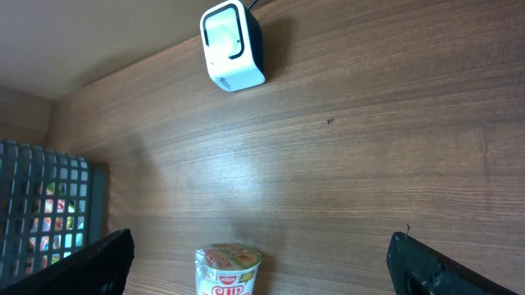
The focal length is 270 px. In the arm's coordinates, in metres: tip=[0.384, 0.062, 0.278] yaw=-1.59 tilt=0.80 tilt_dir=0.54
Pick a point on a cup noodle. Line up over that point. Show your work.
Cup noodle: pixel (226, 261)
Spot straight below the gripper: (367, 218)
Error right in the image ≈ -0.181 m
Error up in the image ≈ -0.062 m
Image right, in the arm's axes = (cos(yaw), sin(yaw)) = (cos(-1.59), sin(-1.59)) = (-0.019, -1.000)
Image up, in the arm's axes = (-sin(yaw), cos(yaw)) = (1.000, -0.019)
Move = error right × image right + error up × image up = -0.181 × (-0.019, -1.000) + (-0.062) × (1.000, -0.019) = (-0.059, 0.182) m
Goal = tip + move = (0.384, 0.062) + (-0.059, 0.182) = (0.325, 0.244) m
Length of the move = √((-0.059)² + 0.182²) = 0.191 m
Lined up to begin with (within 0.02 m)? 0.191 ≥ 0.02, so no
